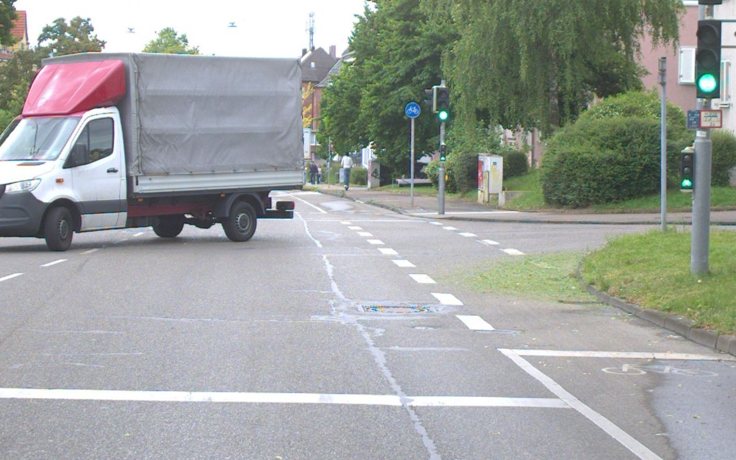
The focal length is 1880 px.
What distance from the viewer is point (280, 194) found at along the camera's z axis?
33198 mm

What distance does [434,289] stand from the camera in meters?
22.5

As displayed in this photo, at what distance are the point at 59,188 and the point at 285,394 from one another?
17049 mm

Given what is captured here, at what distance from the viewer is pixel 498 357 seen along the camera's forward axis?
1551cm

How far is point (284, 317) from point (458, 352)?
3.10 meters

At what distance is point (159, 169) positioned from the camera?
100 feet

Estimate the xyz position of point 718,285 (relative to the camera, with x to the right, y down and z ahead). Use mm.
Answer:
(3803, 596, 20493)

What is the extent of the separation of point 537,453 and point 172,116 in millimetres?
21201

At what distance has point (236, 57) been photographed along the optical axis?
32138 mm

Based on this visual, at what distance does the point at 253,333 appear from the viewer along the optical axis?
56.1 ft

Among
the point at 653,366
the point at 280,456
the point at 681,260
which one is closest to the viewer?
the point at 280,456

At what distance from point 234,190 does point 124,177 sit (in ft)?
8.14

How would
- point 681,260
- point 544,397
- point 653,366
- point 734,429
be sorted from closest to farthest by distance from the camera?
point 734,429, point 544,397, point 653,366, point 681,260

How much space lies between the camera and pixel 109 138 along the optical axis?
30642 millimetres

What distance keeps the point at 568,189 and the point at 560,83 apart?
32.0 feet

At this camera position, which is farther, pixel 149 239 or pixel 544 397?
pixel 149 239

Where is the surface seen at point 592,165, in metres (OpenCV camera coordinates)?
(5.34, -1.52, 44.78)

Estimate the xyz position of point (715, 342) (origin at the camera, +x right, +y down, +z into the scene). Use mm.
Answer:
(3199, 1031, 17384)

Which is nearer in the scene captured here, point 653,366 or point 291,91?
point 653,366

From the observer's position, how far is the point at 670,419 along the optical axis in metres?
12.0

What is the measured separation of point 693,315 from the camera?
61.9 ft

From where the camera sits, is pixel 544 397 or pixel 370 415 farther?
pixel 544 397

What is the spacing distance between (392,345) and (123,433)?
5.80m
